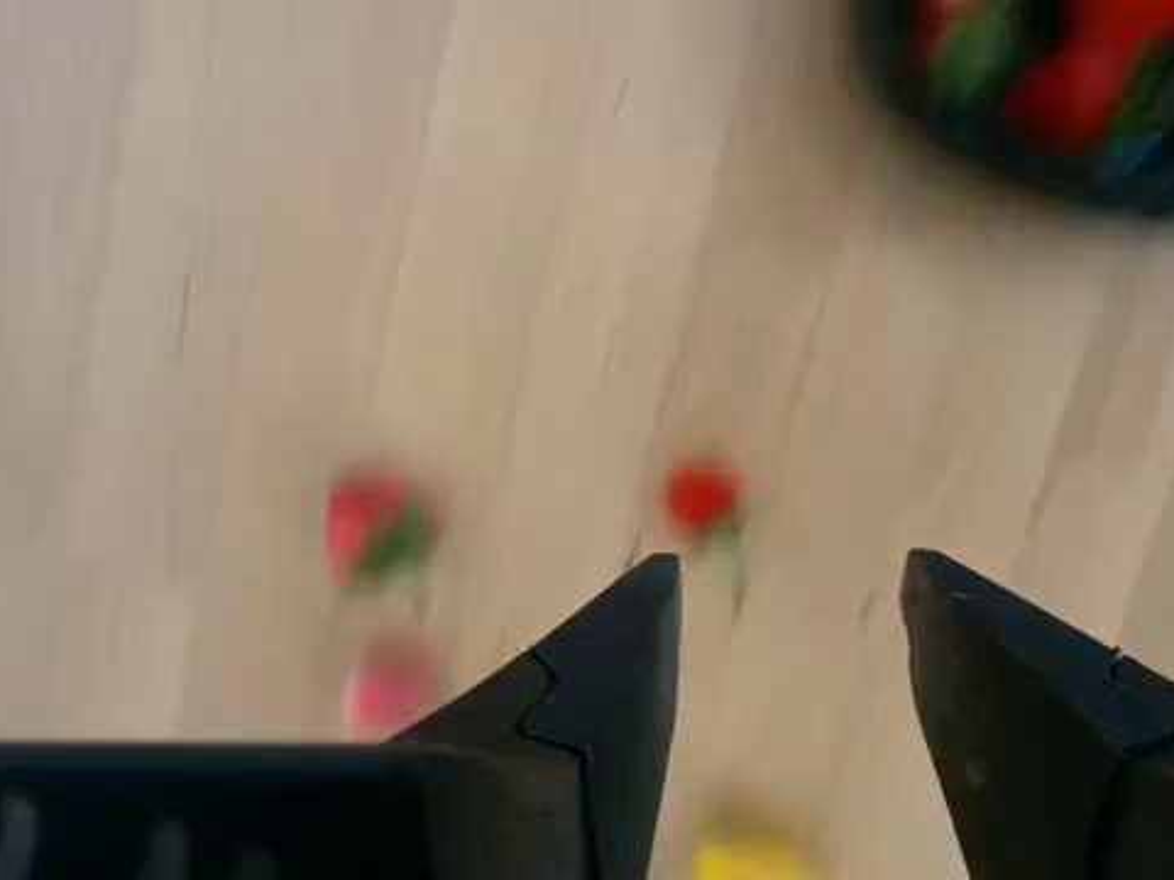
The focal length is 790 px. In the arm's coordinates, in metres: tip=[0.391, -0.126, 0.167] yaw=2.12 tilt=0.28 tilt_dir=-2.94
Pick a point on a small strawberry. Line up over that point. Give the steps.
Small strawberry: at (698, 497)
Spot straight below the gripper: (682, 457)
Error right in the image ≈ 0.006 m
Error up in the image ≈ -0.015 m
Image right, in the arm's axes = (cos(yaw), sin(yaw)) = (cos(2.12), sin(2.12)) = (-0.522, 0.853)
Image up, in the arm's axes = (-sin(yaw), cos(yaw)) = (-0.853, -0.522)
Move = error right · image right + error up · image up = 0.006 · (-0.522, 0.853) + (-0.015) · (-0.853, -0.522) = (0.010, 0.013) m
Target = tip + move = (0.391, -0.126) + (0.010, 0.013) = (0.401, -0.113) m
Length of the move = √(0.010² + 0.013²) = 0.016 m
Already lined up (within 0.02 m)? 0.016 < 0.02, so yes
